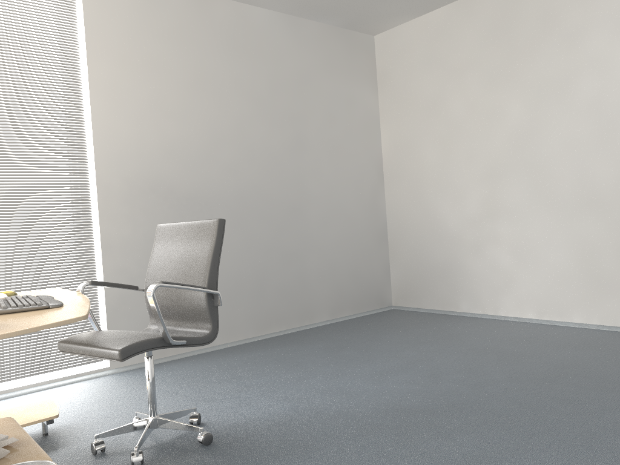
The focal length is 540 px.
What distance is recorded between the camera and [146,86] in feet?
13.7

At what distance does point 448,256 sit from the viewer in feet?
17.4

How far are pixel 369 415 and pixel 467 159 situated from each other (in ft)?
10.2

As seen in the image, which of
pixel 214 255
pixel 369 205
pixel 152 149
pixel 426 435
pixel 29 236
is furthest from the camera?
pixel 369 205

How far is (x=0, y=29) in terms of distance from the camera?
11.8 ft

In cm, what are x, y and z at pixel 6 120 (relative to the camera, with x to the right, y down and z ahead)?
(-204, -75, 361)

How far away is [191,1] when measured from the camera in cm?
444

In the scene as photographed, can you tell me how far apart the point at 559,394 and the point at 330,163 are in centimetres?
319

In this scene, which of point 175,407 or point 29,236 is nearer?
point 175,407

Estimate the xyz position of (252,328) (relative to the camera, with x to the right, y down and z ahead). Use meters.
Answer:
(-0.51, 0.84, 4.72)

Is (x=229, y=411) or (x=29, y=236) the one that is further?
(x=29, y=236)

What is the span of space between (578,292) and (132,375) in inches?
139

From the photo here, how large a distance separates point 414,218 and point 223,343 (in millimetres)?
2378

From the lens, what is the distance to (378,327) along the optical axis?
493 cm

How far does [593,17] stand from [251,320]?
12.1 feet

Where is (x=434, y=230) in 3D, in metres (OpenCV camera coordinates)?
(1.26, -0.02, 5.42)

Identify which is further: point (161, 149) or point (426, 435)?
point (161, 149)

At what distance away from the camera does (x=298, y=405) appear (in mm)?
2946

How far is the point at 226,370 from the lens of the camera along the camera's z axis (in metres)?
3.79

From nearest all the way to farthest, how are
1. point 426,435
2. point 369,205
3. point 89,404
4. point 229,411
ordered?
point 426,435 → point 229,411 → point 89,404 → point 369,205

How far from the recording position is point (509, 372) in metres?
3.28

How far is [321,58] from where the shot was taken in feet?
17.6

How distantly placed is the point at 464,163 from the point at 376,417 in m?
3.11
